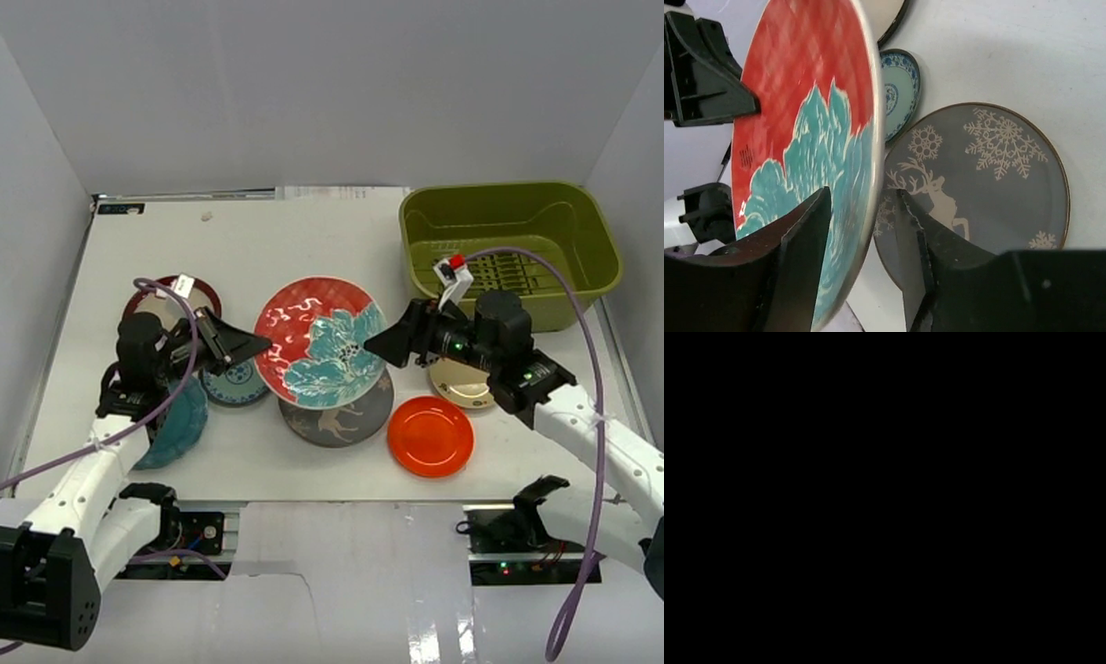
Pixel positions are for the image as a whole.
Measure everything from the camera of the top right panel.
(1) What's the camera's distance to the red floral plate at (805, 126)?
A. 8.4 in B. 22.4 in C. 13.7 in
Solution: A
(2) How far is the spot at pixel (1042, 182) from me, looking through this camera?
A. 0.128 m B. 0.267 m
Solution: B
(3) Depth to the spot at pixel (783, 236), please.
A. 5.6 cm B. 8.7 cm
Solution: B
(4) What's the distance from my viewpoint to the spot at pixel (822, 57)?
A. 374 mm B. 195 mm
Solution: B
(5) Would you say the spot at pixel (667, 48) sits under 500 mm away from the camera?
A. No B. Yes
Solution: B
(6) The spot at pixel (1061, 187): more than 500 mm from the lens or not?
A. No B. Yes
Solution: A
